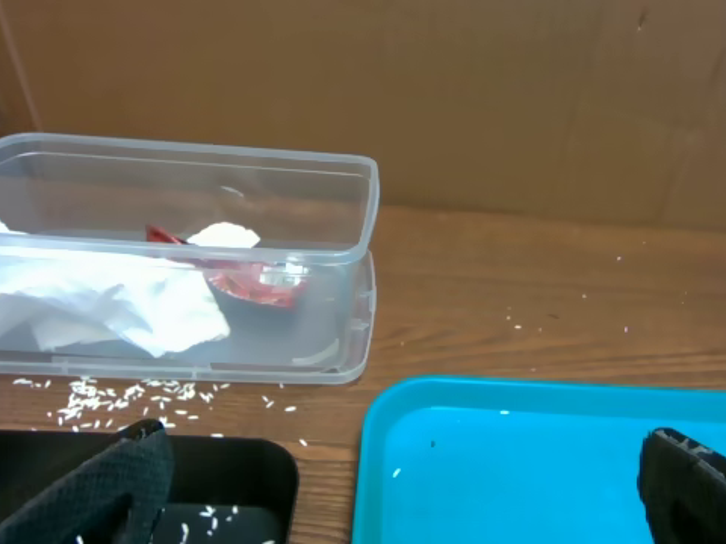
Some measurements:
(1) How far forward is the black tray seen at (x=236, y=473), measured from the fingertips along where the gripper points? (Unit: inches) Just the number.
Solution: 4.1
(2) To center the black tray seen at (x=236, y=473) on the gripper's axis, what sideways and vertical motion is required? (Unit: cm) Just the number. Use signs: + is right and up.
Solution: (-8.6, -12.6)
